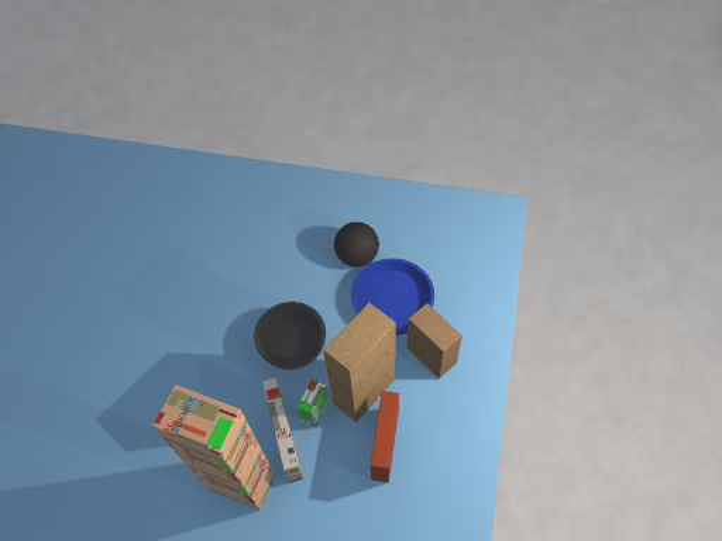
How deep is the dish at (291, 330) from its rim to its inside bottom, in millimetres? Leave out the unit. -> 31
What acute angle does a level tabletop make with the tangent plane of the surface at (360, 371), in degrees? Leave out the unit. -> 89
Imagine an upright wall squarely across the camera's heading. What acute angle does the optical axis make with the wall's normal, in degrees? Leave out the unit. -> 60
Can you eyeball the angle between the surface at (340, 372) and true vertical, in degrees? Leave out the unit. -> 1
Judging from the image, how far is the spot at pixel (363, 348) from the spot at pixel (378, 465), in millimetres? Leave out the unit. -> 153
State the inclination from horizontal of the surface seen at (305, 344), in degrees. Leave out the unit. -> 0
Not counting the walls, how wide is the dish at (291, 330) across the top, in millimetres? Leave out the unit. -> 94
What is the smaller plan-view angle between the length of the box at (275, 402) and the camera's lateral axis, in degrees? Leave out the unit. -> 73
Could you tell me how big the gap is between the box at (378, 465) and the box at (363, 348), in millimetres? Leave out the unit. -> 13
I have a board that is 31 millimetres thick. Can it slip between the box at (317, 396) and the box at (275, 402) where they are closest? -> Nope
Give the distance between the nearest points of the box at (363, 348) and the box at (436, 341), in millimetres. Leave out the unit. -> 45
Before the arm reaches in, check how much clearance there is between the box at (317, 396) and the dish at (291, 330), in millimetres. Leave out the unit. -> 32
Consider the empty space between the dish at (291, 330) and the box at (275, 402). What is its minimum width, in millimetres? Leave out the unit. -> 27
